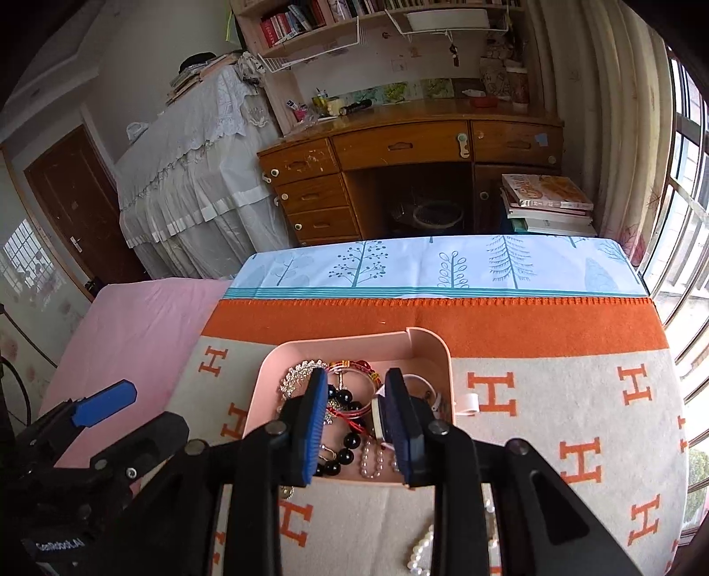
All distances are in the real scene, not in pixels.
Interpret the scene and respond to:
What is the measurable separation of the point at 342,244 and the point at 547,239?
0.320m

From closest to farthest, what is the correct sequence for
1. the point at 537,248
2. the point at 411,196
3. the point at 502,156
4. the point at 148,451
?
the point at 148,451
the point at 537,248
the point at 502,156
the point at 411,196

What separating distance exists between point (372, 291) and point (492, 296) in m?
0.147

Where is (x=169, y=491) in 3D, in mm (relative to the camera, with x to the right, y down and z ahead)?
(-49, 49, 46)

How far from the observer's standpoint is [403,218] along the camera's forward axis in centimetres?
118.6

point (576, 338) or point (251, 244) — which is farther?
point (251, 244)

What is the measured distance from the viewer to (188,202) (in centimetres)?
111.7

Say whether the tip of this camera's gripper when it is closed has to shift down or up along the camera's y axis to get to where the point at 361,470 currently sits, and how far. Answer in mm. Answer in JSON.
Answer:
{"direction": "down", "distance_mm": 103}

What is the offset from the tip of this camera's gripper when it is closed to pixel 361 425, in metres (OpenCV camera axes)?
(0.004, 0.067, 0.089)

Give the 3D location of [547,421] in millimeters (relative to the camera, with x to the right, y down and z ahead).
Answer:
(168, 102, 177)

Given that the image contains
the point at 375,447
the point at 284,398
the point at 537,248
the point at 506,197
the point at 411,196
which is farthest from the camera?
the point at 411,196

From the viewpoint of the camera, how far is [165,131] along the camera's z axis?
1.004 m

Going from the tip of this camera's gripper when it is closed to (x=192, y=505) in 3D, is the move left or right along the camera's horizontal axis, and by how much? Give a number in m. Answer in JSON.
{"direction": "left", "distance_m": 0.040}

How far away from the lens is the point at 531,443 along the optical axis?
171 millimetres

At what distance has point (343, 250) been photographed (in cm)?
41.7

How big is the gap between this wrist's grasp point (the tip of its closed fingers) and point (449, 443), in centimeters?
6.5

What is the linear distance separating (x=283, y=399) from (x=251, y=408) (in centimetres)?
4.1

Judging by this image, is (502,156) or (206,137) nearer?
(502,156)

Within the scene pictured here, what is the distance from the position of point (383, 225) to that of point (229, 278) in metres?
0.921

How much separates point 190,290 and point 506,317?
2.687 ft

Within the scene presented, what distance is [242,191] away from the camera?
1.056 meters

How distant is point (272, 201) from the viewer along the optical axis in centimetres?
120.6

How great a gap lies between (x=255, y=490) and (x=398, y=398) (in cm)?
6.3

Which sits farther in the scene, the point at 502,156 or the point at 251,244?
the point at 251,244

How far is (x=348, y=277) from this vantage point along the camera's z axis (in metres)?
0.370

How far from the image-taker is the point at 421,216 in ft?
3.801

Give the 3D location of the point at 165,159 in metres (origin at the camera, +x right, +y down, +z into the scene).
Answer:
(-1.049, -0.804, 1.060)
